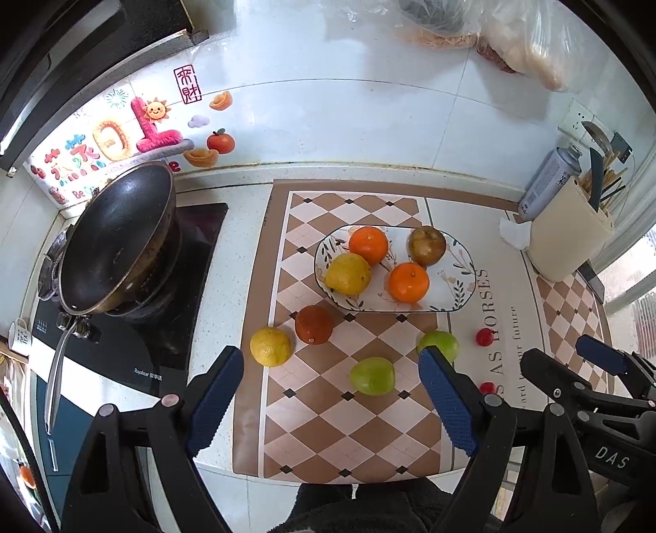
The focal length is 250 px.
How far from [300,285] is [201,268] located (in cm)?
19.4

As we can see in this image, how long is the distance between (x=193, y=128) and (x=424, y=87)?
441mm

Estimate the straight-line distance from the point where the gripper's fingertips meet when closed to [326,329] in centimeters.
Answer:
21.1

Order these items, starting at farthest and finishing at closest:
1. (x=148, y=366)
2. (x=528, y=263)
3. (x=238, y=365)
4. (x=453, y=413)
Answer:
(x=528, y=263) → (x=148, y=366) → (x=238, y=365) → (x=453, y=413)

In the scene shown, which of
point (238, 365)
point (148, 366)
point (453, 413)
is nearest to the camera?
point (453, 413)

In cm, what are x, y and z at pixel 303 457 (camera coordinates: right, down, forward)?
(-3.8, 25.6, 29.2)

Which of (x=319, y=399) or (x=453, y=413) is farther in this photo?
(x=319, y=399)

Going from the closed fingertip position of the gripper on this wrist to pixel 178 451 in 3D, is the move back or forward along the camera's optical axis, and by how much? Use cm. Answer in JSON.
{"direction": "back", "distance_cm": 8.0}

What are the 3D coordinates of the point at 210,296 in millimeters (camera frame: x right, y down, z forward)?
(-208, 31, 404)

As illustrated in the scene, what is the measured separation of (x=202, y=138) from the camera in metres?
0.411

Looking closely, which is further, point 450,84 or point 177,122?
point 177,122

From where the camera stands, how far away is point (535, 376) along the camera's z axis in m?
0.101

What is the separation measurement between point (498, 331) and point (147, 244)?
1.872 ft

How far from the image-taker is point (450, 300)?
383 mm

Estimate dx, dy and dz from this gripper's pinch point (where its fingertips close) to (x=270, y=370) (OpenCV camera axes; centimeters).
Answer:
(-8.9, 10.2, 22.1)

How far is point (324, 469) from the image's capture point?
0.283 meters

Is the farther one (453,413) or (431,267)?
(431,267)

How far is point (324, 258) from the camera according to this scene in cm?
41.4

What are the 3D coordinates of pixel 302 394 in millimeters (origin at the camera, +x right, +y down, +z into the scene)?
(-40, 168, 336)

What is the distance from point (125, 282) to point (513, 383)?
62.8 cm

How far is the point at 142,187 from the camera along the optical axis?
1.216ft

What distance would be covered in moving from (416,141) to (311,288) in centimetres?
35.2

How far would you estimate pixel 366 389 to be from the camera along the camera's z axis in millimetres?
304

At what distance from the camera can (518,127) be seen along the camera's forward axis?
1.094 ft

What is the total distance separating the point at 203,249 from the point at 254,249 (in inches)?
4.20

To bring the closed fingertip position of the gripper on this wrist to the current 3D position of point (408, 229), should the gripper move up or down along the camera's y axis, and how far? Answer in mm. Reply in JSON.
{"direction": "up", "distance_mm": 123}

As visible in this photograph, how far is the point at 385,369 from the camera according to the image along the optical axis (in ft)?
1.018
